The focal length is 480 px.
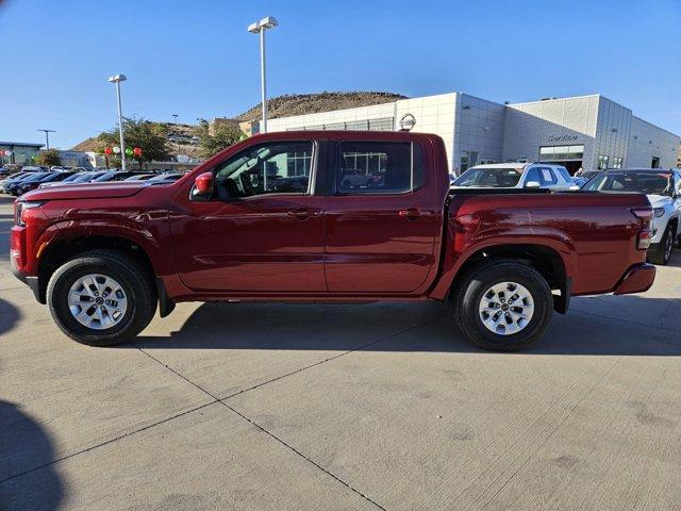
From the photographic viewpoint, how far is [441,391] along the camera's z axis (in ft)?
11.8

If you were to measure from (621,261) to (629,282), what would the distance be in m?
0.23

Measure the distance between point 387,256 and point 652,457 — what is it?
7.69 feet

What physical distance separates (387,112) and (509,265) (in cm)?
3714

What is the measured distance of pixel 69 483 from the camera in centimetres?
250

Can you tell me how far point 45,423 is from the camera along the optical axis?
3072mm

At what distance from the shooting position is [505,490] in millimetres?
2498

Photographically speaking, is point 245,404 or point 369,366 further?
point 369,366

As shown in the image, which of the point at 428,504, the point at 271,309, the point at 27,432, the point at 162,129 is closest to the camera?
the point at 428,504

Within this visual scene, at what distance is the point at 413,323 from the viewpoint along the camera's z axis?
17.2ft

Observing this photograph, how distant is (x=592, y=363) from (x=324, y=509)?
9.67 ft

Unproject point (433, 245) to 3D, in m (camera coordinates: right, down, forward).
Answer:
(0.82, -0.09, 4.24)

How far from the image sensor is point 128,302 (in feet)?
14.1

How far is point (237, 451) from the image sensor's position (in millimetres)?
2807

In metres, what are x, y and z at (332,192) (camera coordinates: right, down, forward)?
(-0.07, -0.56, 4.24)

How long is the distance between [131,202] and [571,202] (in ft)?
12.7

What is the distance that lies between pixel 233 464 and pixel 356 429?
2.62 ft

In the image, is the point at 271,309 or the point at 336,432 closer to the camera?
the point at 336,432

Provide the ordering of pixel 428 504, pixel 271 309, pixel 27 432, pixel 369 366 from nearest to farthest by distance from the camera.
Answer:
pixel 428 504 → pixel 27 432 → pixel 369 366 → pixel 271 309

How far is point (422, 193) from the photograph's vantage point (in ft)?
13.9

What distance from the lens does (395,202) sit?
420 cm

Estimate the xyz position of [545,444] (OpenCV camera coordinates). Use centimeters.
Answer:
(125, 115, 292)

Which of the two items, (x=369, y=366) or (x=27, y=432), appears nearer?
(x=27, y=432)
